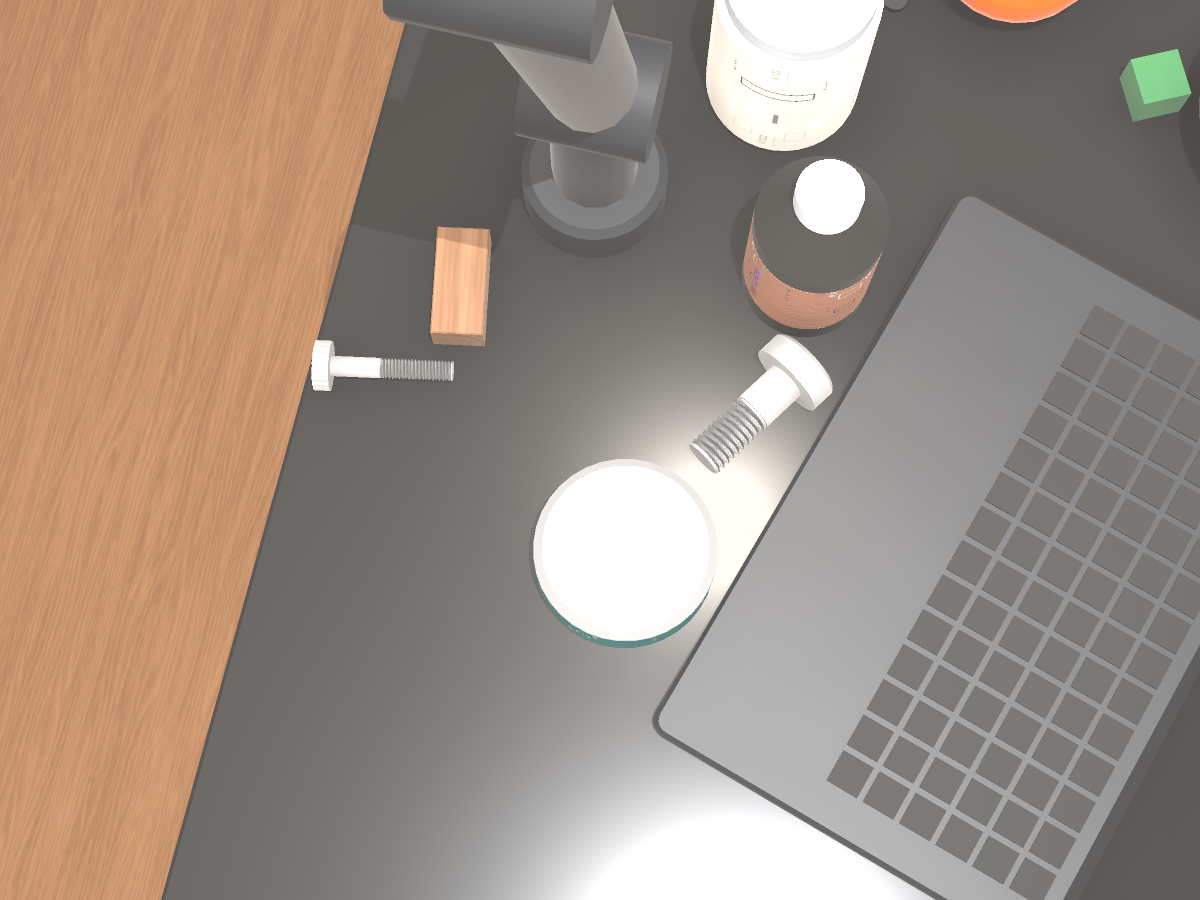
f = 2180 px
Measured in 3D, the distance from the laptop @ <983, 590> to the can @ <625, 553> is 17.0 centimetres.
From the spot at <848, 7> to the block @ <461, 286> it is 22.6 centimetres.
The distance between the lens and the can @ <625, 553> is 99.8 centimetres.
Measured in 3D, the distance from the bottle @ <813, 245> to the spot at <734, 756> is 23.7 centimetres.
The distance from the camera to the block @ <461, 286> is 103.9 centimetres.
